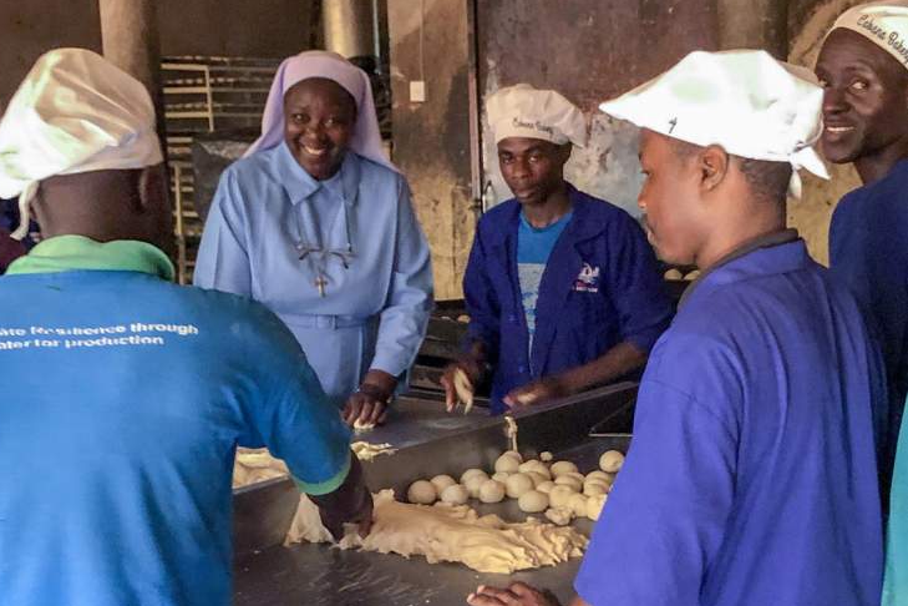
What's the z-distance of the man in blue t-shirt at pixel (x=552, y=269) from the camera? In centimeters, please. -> 348.2
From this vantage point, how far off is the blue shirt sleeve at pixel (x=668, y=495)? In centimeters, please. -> 204.9
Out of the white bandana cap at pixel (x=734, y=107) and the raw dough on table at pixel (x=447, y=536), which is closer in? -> white bandana cap
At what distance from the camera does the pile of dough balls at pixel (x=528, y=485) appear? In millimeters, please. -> 2911
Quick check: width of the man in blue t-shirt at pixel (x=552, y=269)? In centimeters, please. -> 42.4
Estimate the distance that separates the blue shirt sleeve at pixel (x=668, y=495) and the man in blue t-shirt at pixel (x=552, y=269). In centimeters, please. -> 147.6
